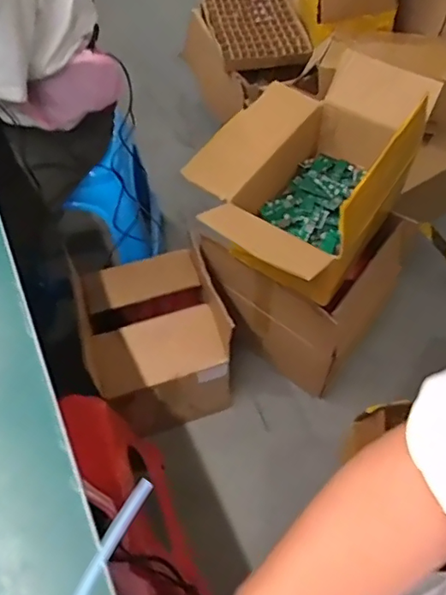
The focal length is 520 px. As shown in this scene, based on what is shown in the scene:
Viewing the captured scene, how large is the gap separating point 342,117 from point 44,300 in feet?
2.574

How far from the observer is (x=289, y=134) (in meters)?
1.049

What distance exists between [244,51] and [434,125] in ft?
2.104

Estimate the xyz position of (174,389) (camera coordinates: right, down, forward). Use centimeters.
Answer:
(-9.8, 18.4, 108.3)

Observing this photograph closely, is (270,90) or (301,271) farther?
(270,90)

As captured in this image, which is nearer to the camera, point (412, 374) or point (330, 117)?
point (330, 117)

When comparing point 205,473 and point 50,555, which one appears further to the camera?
point 205,473

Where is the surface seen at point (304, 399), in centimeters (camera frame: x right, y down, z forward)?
(20.4, 24.9, 131.7)

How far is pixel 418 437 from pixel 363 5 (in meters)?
1.387

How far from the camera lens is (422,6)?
4.693 feet

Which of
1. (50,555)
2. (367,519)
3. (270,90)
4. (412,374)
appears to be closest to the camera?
(367,519)

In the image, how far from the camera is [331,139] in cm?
111.8

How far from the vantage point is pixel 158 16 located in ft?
6.645

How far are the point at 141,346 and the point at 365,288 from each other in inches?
22.96

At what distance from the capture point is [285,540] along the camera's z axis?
1.368 ft

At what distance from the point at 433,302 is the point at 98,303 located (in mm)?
851

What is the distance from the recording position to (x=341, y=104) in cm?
104.1

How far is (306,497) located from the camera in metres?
1.256

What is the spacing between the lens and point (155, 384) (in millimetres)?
1041

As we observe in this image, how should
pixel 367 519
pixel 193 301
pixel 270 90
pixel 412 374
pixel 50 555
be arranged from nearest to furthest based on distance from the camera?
pixel 367 519, pixel 50 555, pixel 270 90, pixel 193 301, pixel 412 374

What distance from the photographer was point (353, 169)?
1.129m

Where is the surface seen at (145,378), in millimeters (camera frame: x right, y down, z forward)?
(-151, 155, 1042)

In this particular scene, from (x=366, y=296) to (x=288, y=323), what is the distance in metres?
0.290
